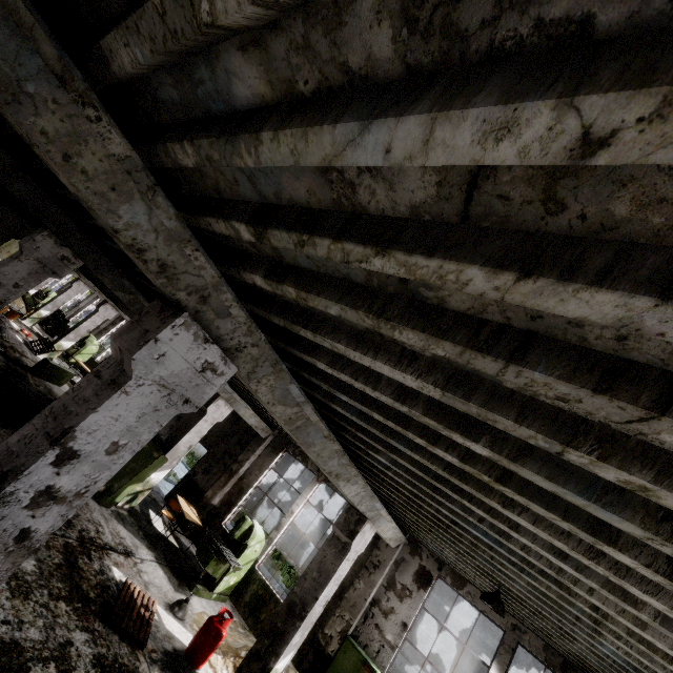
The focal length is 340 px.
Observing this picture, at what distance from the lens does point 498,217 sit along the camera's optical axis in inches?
49.1

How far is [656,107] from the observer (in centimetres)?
68

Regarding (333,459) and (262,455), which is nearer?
(333,459)

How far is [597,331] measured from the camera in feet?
4.34

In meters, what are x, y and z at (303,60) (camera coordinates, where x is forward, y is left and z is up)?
(1.31, 0.13, 1.07)

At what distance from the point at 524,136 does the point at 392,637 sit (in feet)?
35.1

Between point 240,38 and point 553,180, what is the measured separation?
138 centimetres

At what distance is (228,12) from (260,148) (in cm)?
48

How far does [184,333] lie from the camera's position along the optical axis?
2.81 m

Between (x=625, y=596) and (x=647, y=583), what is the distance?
532 millimetres

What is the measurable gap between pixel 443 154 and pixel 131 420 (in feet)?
9.42

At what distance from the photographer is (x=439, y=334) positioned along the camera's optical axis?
69.3 inches

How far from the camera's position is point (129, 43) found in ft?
5.43

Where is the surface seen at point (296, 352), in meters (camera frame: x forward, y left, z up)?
(3.67, 0.44, -0.18)

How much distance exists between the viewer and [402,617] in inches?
328

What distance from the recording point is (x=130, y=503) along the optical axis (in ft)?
31.3

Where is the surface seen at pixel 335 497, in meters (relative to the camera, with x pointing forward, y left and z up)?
(20.77, 0.03, -9.96)

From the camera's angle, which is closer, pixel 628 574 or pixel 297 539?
pixel 628 574

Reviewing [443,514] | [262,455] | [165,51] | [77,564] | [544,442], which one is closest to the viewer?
[165,51]

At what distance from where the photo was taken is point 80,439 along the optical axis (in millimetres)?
2479

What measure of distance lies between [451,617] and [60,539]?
54.6ft

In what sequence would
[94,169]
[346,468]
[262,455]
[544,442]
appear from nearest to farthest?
[544,442], [94,169], [346,468], [262,455]
